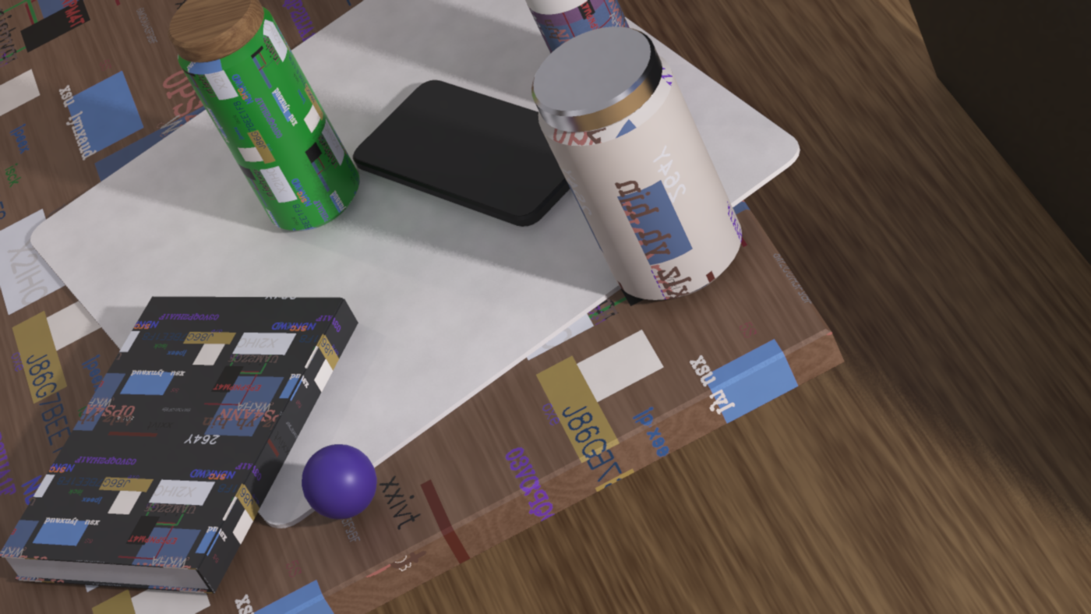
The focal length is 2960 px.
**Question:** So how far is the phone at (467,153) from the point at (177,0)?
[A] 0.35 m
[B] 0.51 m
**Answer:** A

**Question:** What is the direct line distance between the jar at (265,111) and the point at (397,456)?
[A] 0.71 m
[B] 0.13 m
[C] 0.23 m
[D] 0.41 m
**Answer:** C

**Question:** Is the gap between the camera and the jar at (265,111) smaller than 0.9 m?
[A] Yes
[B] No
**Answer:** B

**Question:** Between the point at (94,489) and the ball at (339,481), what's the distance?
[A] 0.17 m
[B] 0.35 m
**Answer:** A

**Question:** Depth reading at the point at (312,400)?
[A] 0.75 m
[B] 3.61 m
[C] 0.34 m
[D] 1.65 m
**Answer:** D

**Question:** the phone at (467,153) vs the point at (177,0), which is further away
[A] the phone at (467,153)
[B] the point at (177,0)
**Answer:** B

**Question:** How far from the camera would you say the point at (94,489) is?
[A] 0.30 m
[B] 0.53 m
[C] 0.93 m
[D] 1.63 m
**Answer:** D

